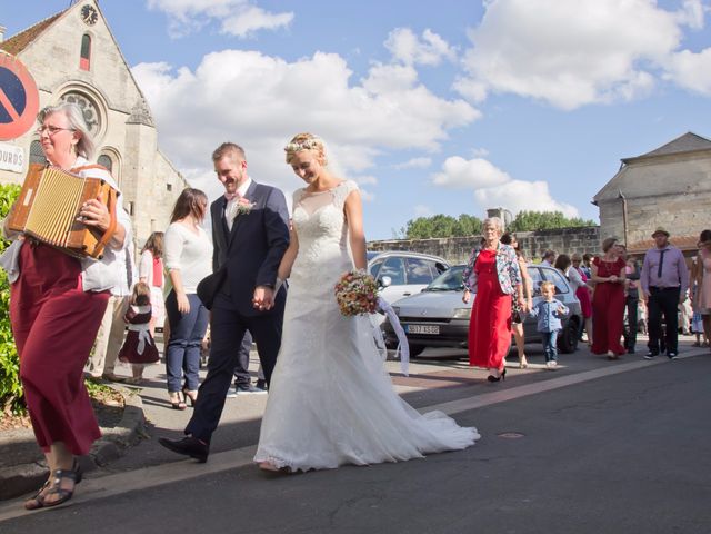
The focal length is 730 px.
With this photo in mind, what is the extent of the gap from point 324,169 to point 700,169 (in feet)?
133

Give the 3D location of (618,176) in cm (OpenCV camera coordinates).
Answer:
(1530, -527, 4262)

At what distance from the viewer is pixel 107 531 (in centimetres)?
346

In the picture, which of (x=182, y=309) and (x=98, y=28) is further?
(x=98, y=28)

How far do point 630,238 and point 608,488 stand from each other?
130 feet

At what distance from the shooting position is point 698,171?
40500mm

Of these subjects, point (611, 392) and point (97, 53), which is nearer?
point (611, 392)

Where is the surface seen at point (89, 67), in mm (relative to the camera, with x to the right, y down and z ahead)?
(-14600, -10942, 40156)

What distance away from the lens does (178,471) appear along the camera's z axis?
15.4 feet

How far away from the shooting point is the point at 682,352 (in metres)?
13.7

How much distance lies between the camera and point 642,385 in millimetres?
8562

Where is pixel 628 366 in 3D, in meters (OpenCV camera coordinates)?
(4.08, 1.49, 10.95)

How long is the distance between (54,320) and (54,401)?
420 millimetres

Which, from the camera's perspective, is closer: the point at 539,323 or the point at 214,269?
the point at 214,269

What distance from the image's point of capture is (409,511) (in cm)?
363

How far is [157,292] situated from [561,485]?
21.1 feet

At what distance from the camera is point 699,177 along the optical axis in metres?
40.4

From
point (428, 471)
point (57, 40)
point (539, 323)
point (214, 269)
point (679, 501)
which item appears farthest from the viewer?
point (57, 40)

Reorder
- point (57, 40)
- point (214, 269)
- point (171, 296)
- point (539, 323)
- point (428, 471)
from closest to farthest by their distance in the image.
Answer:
point (428, 471) < point (214, 269) < point (171, 296) < point (539, 323) < point (57, 40)

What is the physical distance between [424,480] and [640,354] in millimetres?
10374

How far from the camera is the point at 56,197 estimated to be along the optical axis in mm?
3871

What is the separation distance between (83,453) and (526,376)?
6900 mm

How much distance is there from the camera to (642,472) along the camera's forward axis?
4355 mm
